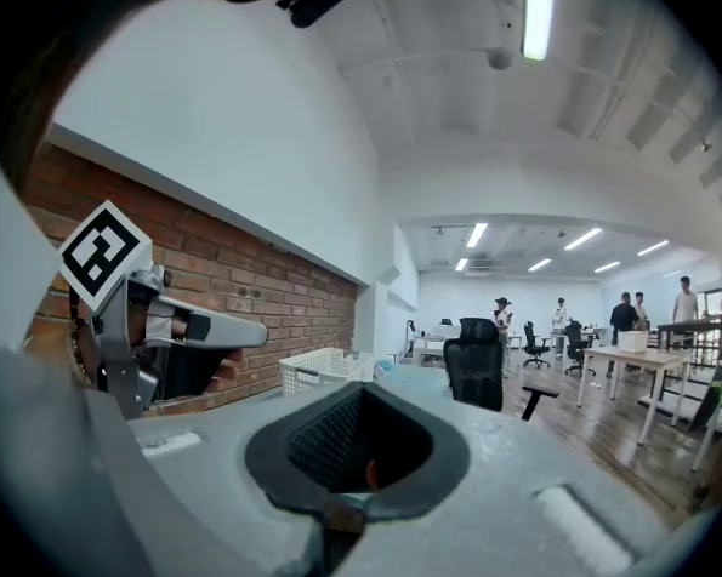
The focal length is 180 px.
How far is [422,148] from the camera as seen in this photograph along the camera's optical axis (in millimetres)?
1796

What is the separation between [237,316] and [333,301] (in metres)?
0.748

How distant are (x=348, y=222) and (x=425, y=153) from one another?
4.853 ft

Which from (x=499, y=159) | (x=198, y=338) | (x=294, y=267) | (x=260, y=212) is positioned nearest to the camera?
(x=198, y=338)

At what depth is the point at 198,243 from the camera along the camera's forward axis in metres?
0.486

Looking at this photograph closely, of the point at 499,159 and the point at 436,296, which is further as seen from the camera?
the point at 436,296

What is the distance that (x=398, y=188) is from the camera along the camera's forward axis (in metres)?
1.840

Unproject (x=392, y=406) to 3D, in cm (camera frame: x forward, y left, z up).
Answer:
(8.2, -1.6, -6.0)

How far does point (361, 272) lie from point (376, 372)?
78.3 cm

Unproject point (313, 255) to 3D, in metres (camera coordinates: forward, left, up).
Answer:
(0.904, 0.240, 0.169)

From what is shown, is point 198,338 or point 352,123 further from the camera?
point 352,123

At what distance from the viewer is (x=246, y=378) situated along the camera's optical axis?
650mm

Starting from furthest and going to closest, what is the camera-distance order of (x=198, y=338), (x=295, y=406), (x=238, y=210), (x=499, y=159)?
(x=499, y=159) > (x=238, y=210) > (x=198, y=338) > (x=295, y=406)

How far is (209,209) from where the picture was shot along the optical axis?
1.500ft

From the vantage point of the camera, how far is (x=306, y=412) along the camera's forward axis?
71mm

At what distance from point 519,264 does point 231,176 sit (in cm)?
643.6

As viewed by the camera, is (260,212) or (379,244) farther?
(379,244)

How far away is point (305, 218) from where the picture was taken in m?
0.822

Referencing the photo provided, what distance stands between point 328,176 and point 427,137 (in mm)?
1739

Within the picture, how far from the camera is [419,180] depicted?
177.1cm

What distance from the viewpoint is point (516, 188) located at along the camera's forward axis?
1395mm

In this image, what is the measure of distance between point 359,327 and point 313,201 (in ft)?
3.785

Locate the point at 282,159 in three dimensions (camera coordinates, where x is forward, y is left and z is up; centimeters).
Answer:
(65.4, 33.8, 55.0)
